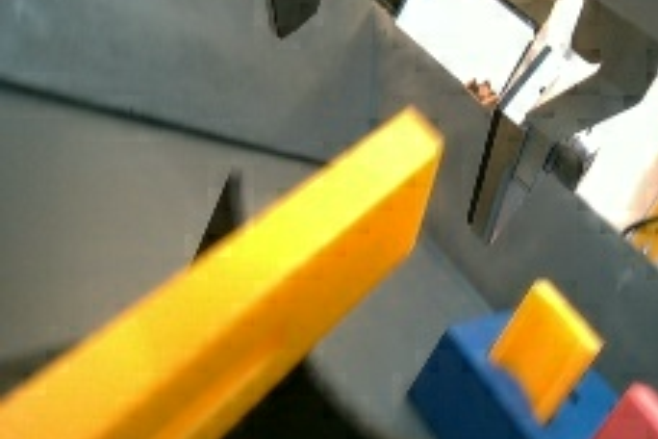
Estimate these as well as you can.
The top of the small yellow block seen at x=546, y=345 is 98 mm above the table.
